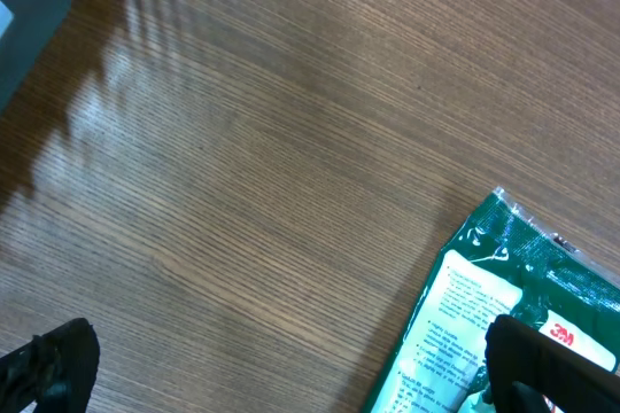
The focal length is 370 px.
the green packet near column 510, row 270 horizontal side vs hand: Right.
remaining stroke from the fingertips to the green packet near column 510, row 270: 11.8 centimetres.
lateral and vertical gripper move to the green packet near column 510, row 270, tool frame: Right: 13.4 centimetres; down: 6.3 centimetres.
